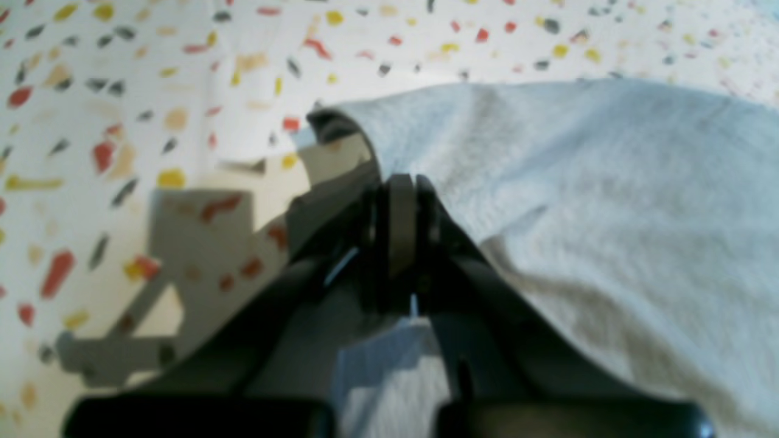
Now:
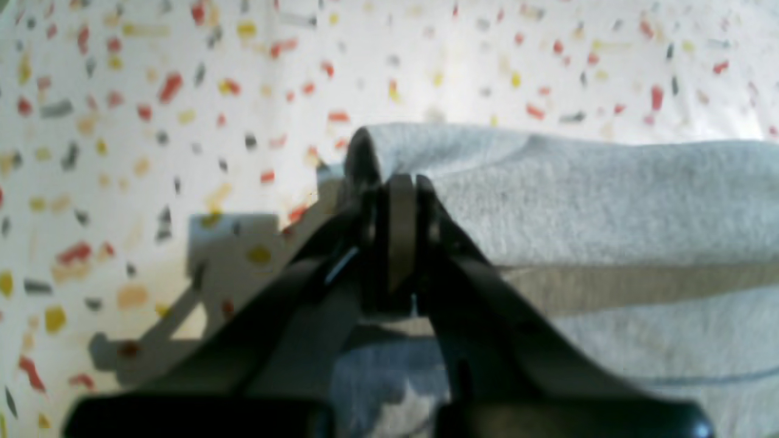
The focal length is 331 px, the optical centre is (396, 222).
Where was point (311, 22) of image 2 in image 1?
[259, 168]
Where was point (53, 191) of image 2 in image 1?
out of view
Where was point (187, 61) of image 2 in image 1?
[85, 231]
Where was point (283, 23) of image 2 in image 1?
[221, 171]
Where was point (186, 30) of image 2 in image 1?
[86, 183]
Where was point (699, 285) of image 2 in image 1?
out of view
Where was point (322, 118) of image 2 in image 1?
hidden
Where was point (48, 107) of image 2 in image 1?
out of view
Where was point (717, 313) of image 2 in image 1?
out of view
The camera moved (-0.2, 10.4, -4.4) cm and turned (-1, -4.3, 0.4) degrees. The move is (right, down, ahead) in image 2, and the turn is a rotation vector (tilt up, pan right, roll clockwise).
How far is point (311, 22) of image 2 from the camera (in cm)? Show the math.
In image 1: (259, 168)
Lens distortion: small
Without the rotation = (259, 168) rotated by (1, 4.3, -0.4) degrees = (287, 164)
Disparity in y = 164 - 22 = 142 px
Pixels from centre = 164 - 222 = -58 px
Depth = (focal length × move down - pixels from centre × move ahead) / disparity = (331 × 10.4 - (-58) × (-4.4)) / 142 = (3442.4 - 255.2) / 142 = 3187.2 / 142 = 22.4 cm
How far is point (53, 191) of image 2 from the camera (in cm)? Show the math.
In image 1: out of view, so can't triangulate
Depth ≈ 17.7 cm
